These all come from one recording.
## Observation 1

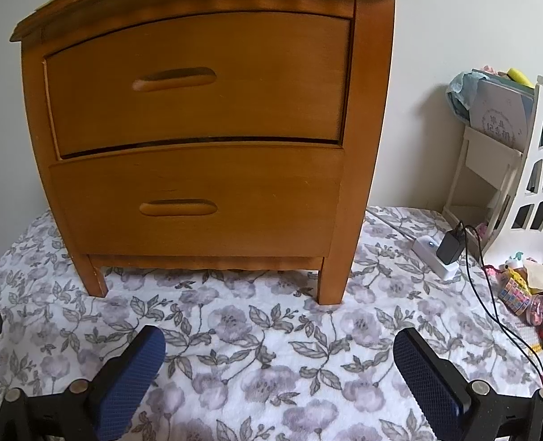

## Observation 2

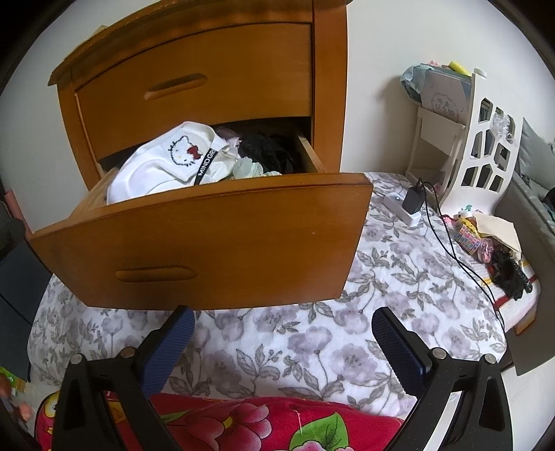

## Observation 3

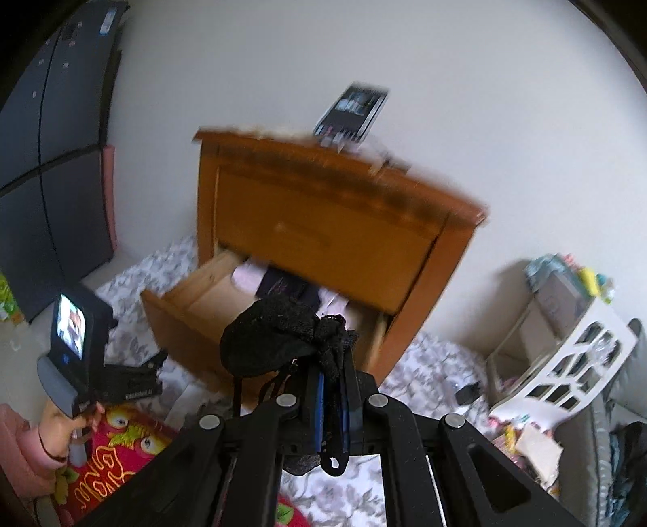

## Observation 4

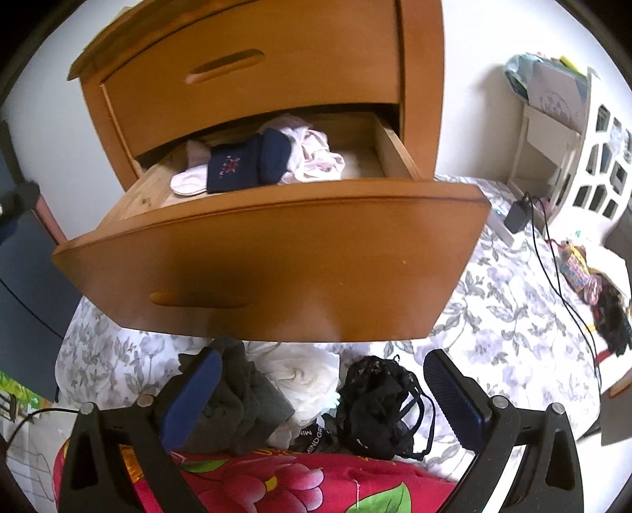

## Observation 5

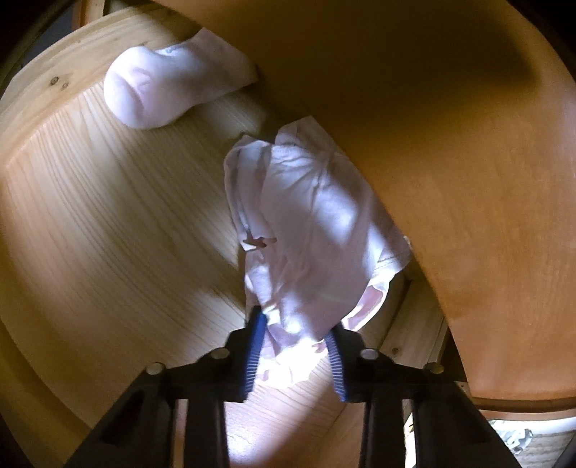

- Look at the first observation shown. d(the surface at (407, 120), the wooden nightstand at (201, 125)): 57.3 cm
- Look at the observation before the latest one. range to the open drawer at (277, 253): 12.5 cm
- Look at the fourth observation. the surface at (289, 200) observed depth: 10.1 cm
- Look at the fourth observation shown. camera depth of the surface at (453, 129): 49.4 cm
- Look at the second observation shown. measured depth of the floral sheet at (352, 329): 31.9 cm
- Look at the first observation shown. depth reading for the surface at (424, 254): 52.8 cm
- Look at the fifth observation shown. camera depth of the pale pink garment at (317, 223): 9.5 cm
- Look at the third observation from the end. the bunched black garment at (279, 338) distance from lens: 10.6 cm
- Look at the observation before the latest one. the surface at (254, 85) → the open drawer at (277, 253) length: 21.8 cm
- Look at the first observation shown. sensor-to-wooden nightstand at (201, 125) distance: 29.3 cm
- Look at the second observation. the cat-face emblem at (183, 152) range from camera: 22.5 cm
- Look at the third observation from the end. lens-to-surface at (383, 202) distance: 32.4 cm
